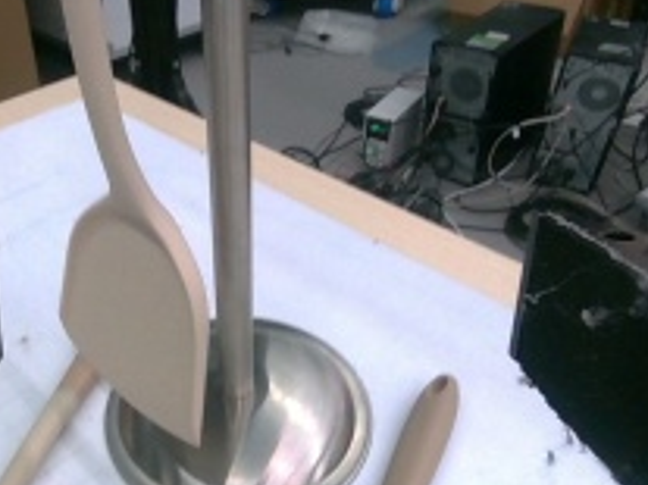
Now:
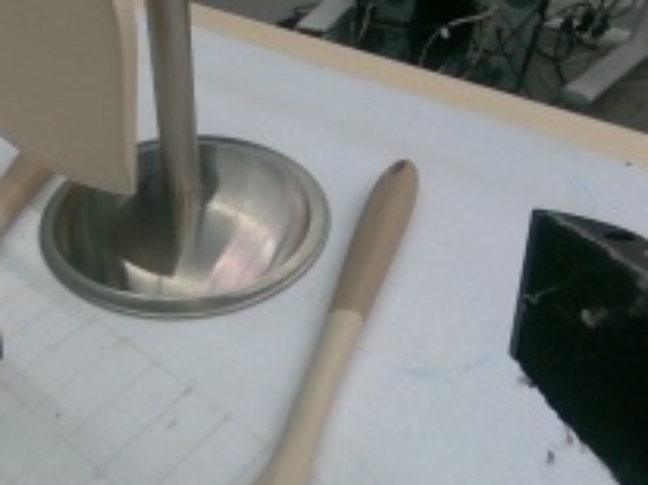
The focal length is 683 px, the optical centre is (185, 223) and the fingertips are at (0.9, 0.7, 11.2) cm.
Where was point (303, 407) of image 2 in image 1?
out of view
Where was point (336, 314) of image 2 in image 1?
out of view
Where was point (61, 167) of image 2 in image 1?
[132, 396]
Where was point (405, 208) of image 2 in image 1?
[444, 432]
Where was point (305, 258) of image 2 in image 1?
[344, 475]
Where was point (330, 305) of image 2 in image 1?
out of view
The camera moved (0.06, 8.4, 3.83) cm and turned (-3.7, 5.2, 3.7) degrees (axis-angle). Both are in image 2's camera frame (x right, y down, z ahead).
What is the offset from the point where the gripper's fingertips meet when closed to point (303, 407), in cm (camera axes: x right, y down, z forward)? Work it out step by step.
Match in image 1: out of view, so can't triangulate
Estimated depth: about 24.6 cm
Right of the camera = (x - centre x) * depth / focal length = (303 - 185) * 24.6 / 683 = 4.3 cm
Down from the camera = (y - centre y) * depth / focal length = (407 - 223) * 24.6 / 683 = 6.6 cm
Offset = (right, down, depth) - fingertips = (4.3, 6.6, 24.6) - (0.9, 0.7, 11.2) = (3.4, 5.9, 13.4) cm
Between the fingers? no
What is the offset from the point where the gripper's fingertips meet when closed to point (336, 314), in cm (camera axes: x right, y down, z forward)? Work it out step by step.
Match in image 1: out of view, so can't triangulate
Estimated depth: about 27.5 cm
Right of the camera = (x - centre x) * depth / focal length = (336 - 185) * 27.5 / 683 = 6.1 cm
Down from the camera = (y - centre y) * depth / focal length = (314 - 223) * 27.5 / 683 = 3.7 cm
Offset = (right, down, depth) - fingertips = (6.1, 3.7, 27.5) - (0.9, 0.7, 11.2) = (5.2, 3.0, 16.3) cm
Between the fingers? no
